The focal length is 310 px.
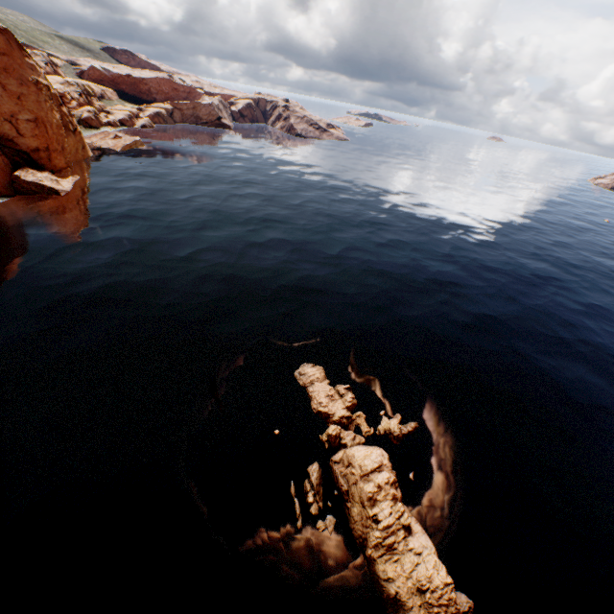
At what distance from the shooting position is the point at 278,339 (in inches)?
1094

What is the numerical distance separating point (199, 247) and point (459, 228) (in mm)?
49785

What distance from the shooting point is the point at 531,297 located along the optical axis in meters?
41.8

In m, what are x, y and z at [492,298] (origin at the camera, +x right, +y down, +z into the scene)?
(24.17, -1.06, 39.97)

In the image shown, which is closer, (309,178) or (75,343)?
(75,343)

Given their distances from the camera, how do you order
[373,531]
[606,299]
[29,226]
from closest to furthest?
[373,531]
[29,226]
[606,299]

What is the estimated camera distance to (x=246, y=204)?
5369cm

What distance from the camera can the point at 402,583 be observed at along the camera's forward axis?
1430cm

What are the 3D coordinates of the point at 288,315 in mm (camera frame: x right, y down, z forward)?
(-1878, 818, 30812)

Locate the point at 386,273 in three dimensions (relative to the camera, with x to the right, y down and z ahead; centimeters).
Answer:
(1056, -442, 4097)

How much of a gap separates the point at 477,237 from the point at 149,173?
6424 centimetres

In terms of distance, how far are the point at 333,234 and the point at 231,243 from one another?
54.4 ft

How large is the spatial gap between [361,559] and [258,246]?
115 ft

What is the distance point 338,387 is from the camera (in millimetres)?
24094

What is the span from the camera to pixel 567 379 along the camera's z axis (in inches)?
1155

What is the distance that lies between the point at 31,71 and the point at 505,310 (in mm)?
76820

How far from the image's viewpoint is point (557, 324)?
37.2m

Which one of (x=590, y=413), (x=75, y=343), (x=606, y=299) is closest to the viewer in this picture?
(x=75, y=343)

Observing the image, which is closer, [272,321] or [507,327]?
[272,321]

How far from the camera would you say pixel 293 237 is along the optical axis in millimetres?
45781

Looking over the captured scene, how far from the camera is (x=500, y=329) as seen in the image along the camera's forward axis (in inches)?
1357

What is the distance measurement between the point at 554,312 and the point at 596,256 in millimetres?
33775
